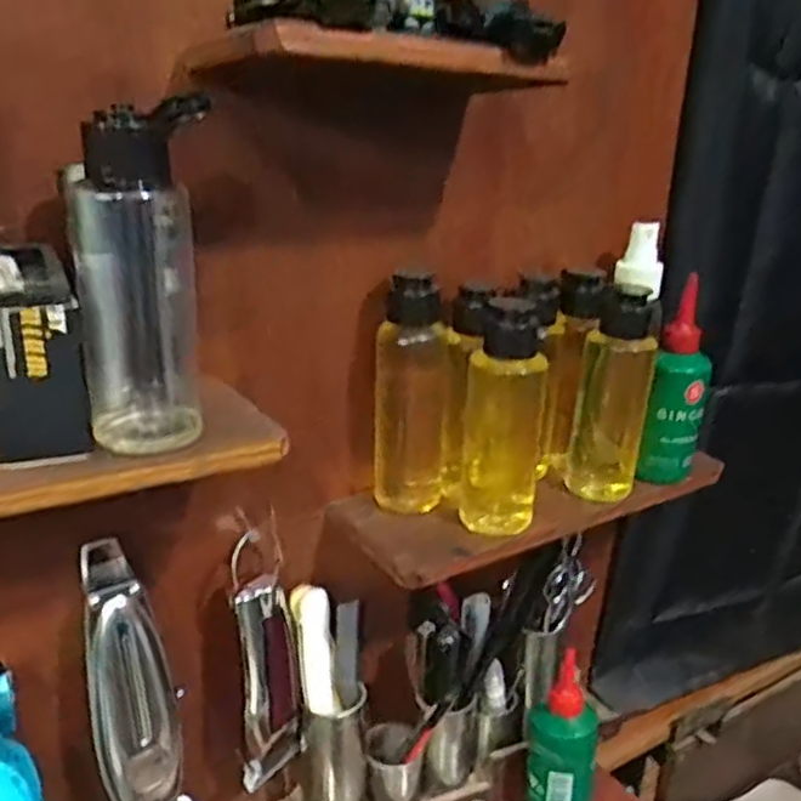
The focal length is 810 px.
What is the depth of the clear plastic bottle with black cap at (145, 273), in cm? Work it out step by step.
Endpoints: (131, 105), (124, 456)
Physical span ~ 12.8 cm
Span in the image = sqrt((131 - 124)**2 + (456 - 105)**2) = 351 px
Distance = focal length * physical span / span in the image = 810 * 12.8 / 351 = 29.5 cm
